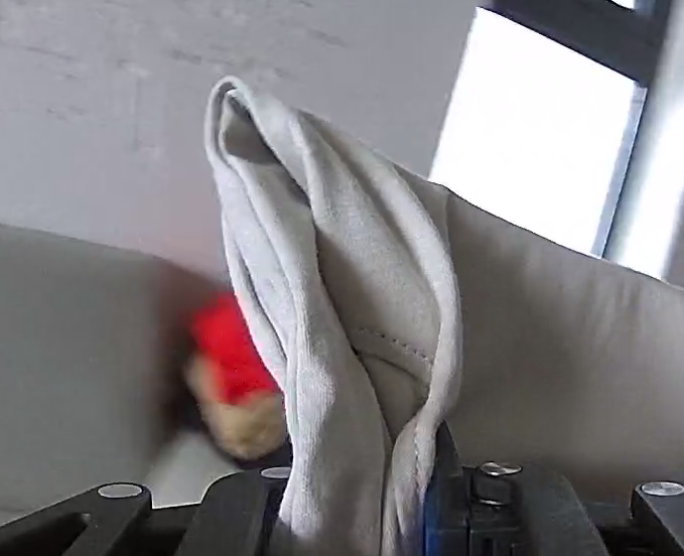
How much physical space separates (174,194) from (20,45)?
24.5cm

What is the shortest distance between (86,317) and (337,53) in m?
0.433

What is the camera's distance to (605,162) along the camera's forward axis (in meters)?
1.271

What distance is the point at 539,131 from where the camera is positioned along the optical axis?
1.183m

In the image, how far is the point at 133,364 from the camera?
71.6 centimetres

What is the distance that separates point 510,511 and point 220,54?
2.607 feet

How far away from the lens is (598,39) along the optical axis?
117.7 cm

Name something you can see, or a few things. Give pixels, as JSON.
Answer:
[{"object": "pale grey garment", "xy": [334, 275]}]

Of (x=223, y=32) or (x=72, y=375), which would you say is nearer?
(x=72, y=375)

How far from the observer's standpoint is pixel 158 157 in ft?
2.689

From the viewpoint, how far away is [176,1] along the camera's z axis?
78.3 cm

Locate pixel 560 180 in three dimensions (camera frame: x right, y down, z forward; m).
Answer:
(0.371, -0.165, 1.233)

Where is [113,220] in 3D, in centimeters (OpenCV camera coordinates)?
(-25.7, -6.4, 81.3)

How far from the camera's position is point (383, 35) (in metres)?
0.902

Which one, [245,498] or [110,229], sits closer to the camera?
[245,498]

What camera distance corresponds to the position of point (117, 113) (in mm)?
787

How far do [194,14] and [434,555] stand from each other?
795 millimetres
